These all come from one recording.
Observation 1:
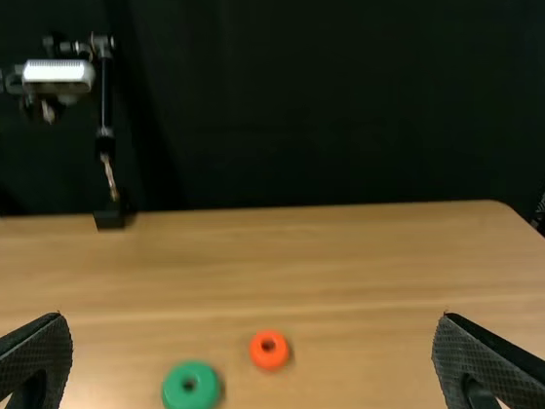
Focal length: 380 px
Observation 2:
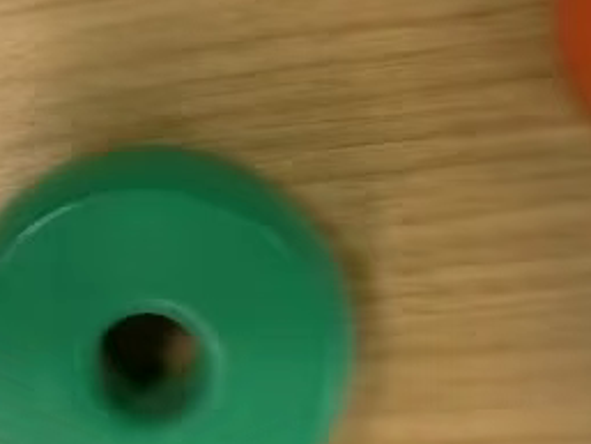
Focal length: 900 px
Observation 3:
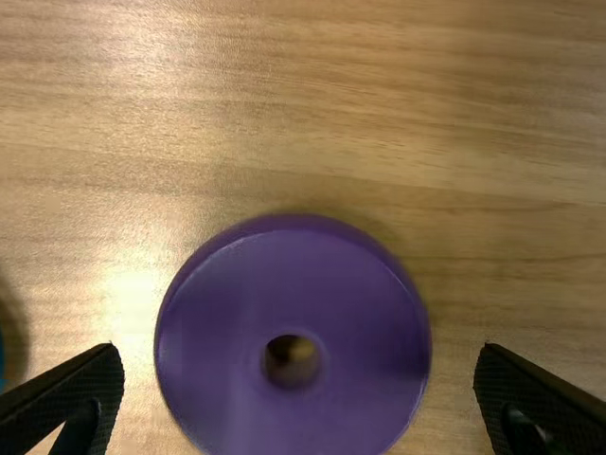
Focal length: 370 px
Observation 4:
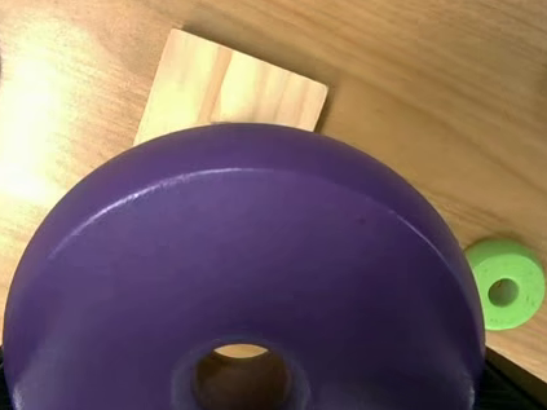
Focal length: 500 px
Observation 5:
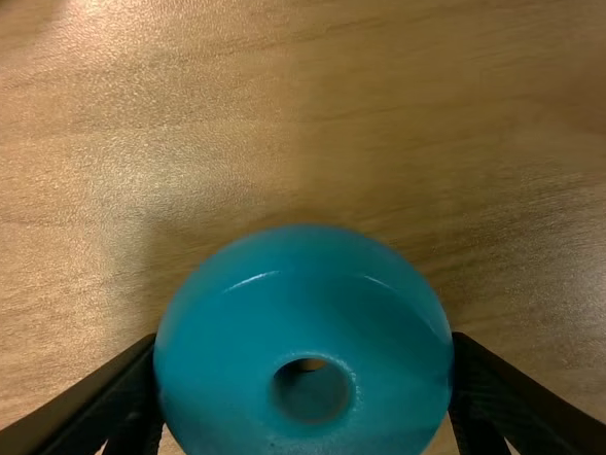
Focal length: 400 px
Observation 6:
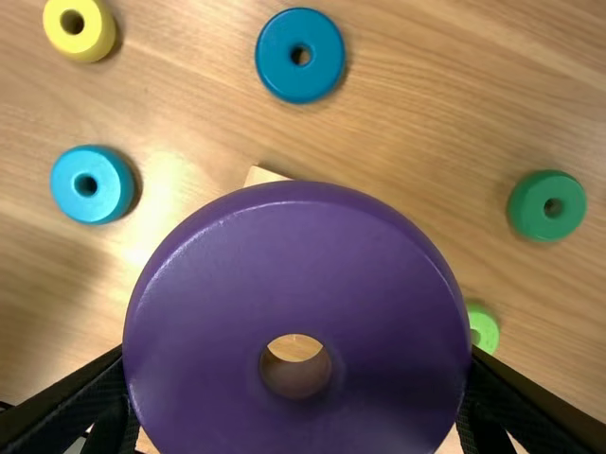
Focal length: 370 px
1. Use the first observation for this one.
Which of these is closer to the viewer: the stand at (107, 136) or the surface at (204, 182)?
the stand at (107, 136)
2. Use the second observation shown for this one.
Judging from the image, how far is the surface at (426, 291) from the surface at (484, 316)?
about 1.0 cm
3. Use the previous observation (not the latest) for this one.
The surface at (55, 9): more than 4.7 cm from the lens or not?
yes
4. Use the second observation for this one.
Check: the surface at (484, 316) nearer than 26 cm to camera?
yes
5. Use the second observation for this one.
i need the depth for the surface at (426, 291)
about 14.3 cm
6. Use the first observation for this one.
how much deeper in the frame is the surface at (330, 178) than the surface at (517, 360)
about 72.6 cm
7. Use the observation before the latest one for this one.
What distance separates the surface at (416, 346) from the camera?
about 7.5 cm
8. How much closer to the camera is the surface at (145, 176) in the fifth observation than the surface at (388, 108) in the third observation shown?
2.1 cm
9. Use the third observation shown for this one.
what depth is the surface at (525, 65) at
about 10.3 cm
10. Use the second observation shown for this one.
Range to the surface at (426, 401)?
about 14.7 cm
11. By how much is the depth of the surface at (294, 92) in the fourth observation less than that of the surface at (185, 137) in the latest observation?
4.7 cm
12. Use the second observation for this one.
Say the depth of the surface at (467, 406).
about 14.8 cm
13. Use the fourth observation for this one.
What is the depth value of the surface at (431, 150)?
about 28.3 cm
